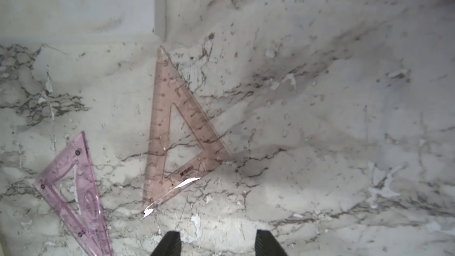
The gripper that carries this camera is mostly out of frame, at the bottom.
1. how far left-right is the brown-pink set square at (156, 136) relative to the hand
4.3 cm left
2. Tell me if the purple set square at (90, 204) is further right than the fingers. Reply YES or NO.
NO
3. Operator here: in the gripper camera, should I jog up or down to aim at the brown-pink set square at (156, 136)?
up
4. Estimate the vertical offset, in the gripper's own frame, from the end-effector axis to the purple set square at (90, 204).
2.5 cm down
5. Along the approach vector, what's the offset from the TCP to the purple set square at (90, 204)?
5.0 cm
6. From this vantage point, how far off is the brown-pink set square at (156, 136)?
13.5 cm
